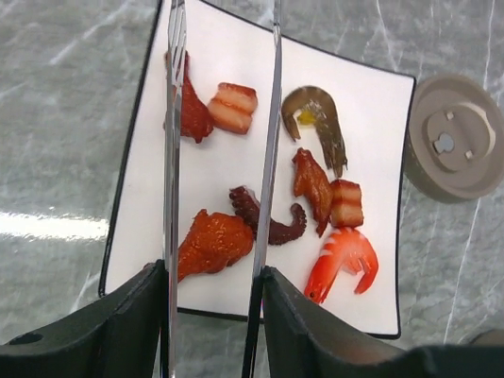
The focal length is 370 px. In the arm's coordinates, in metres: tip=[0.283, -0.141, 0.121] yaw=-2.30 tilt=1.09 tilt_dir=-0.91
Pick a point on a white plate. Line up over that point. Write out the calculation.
White plate: at (230, 49)
Going straight down, the gripper lands at: (175, 280)
Error right in the picture: about 0.033 m
Error up in the picture: about 0.167 m
Picture right, in the arm's axes = (cos(yaw), sin(yaw)) = (cos(-2.30), sin(-2.30)) = (-0.666, -0.746)
Picture up, in the arm's axes = (-sin(yaw), cos(yaw)) = (0.746, -0.666)
Move = error right * picture right + error up * picture up = 0.033 * (-0.666, -0.746) + 0.167 * (0.746, -0.666) = (0.103, -0.136) m
Target = tip + move = (0.283, -0.141) + (0.103, -0.136) = (0.386, -0.277) m
Distance to move = sqrt(0.103^2 + (-0.136)^2) = 0.171 m
Lined up before moving (within 0.02 m)? 0.171 >= 0.02, so no
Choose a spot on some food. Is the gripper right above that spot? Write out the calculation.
Food: at (244, 202)
Going straight down, the gripper lands at: (175, 280)
Error right in the picture: about 0.043 m
Error up in the picture: about 0.052 m
Picture right, in the arm's axes = (cos(yaw), sin(yaw)) = (cos(-2.30), sin(-2.30)) = (-0.666, -0.746)
Picture up, in the arm's axes = (-sin(yaw), cos(yaw)) = (0.746, -0.666)
Move = error right * picture right + error up * picture up = 0.043 * (-0.666, -0.746) + 0.052 * (0.746, -0.666) = (0.010, -0.067) m
Target = tip + move = (0.283, -0.141) + (0.010, -0.067) = (0.293, -0.208) m
Distance to move = sqrt(0.010^2 + (-0.067)^2) = 0.068 m
Lined up (within 0.02 m)? 0.068 >= 0.02, so no
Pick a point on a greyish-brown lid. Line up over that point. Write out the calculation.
Greyish-brown lid: at (457, 146)
Going straight down, the gripper lands at: (175, 280)
Error right in the picture: about 0.244 m
Error up in the picture: about 0.123 m
Picture right, in the arm's axes = (cos(yaw), sin(yaw)) = (cos(-2.30), sin(-2.30)) = (-0.666, -0.746)
Picture up, in the arm's axes = (-sin(yaw), cos(yaw)) = (0.746, -0.666)
Move = error right * picture right + error up * picture up = 0.244 * (-0.666, -0.746) + 0.123 * (0.746, -0.666) = (-0.071, -0.264) m
Target = tip + move = (0.283, -0.141) + (-0.071, -0.264) = (0.212, -0.405) m
Distance to move = sqrt((-0.071)^2 + (-0.264)^2) = 0.273 m
Lined up before moving (within 0.02 m)? 0.273 >= 0.02, so no
